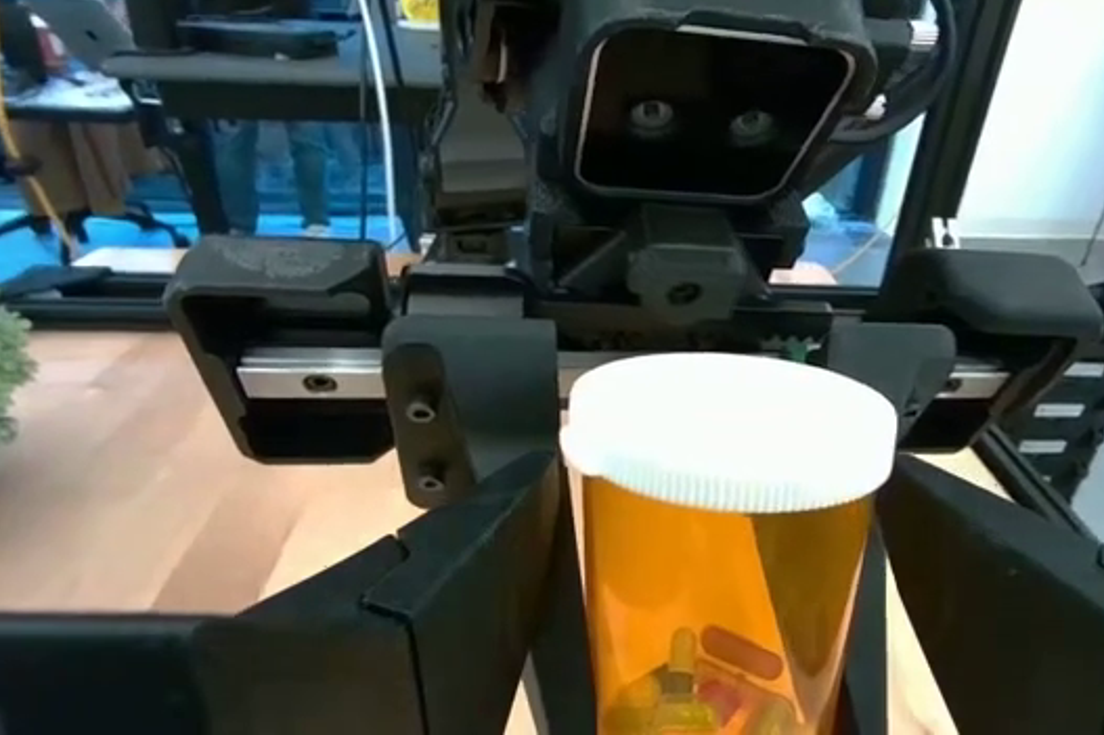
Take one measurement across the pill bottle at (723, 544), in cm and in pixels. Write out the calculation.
True span ≈ 3.7 cm
Edges: (585, 544), (864, 544)
Span in pixels = 864 - 585 = 279 px
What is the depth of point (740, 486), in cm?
7.9
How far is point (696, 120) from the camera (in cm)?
11.7
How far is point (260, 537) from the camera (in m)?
0.355
